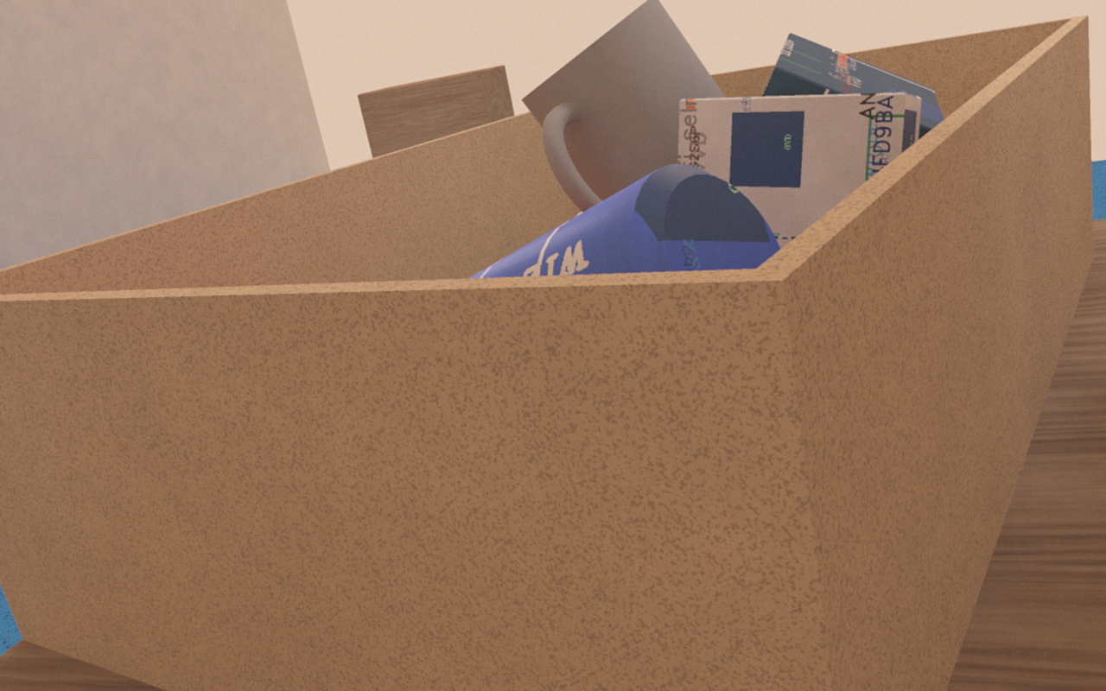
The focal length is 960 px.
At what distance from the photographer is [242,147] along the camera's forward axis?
16.440ft

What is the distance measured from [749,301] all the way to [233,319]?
163 millimetres

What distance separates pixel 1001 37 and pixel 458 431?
23.36 inches

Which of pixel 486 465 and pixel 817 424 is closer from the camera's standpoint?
pixel 817 424

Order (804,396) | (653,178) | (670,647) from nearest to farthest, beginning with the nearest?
(804,396) < (670,647) < (653,178)

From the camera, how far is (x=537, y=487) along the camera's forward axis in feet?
0.80

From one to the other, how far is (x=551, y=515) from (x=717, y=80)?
0.63 m

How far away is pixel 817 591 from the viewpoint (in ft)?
0.69

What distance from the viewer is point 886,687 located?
0.26 metres

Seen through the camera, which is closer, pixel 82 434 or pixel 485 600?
pixel 485 600

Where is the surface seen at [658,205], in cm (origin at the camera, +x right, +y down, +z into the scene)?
(2.9, -3.8, 26.1)

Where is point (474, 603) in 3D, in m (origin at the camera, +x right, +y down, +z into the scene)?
(-0.022, 0.073, 0.273)

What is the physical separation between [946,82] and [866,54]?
0.205 feet

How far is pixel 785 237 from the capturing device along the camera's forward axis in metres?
0.38

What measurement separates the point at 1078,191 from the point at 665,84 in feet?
1.08

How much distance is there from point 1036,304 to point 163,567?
41.0cm

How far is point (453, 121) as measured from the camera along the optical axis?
311.4 centimetres

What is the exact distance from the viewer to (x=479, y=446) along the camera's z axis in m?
0.25

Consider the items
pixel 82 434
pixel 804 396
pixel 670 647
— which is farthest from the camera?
pixel 82 434

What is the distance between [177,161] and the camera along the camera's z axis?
4544 millimetres

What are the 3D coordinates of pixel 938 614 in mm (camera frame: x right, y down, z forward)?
(121, 85, 304)

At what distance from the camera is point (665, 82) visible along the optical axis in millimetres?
449
